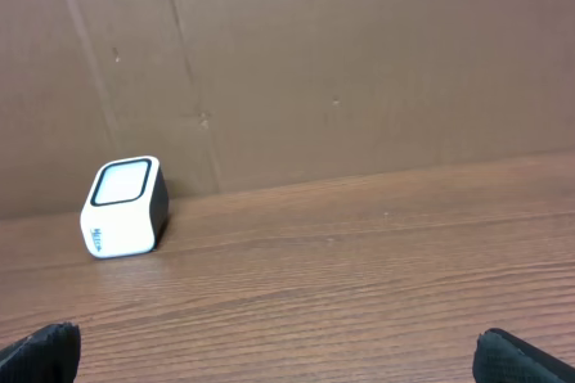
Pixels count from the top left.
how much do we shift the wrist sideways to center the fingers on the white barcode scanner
18.7 centimeters to the left
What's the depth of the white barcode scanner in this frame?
50.5 centimeters
